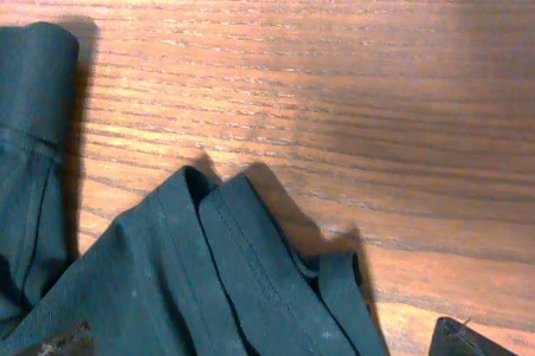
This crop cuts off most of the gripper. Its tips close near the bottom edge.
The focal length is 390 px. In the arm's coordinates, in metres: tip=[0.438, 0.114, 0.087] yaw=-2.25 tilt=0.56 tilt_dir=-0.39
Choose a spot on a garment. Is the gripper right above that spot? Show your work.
Garment: pixel (237, 338)
Where the gripper would land: (291, 305)
Gap right in the picture ~ -0.027 m
Gap up in the picture ~ -0.018 m
Picture right, in the arm's axes = (cos(yaw), sin(yaw)) = (cos(-2.25), sin(-2.25)) = (-0.628, -0.778)
Picture up, in the arm's axes = (-sin(yaw), cos(yaw)) = (0.778, -0.628)
Move = gap right * picture right + gap up * picture up = -0.027 * (-0.628, -0.778) + (-0.018) * (0.778, -0.628) = (0.003, 0.032) m
Goal = tip + move = (0.438, 0.114) + (0.003, 0.032) = (0.441, 0.146) m
Distance to move = sqrt(0.003**2 + 0.032**2) = 0.032 m
Lined up (within 0.02 m)? 0.032 >= 0.02, so no
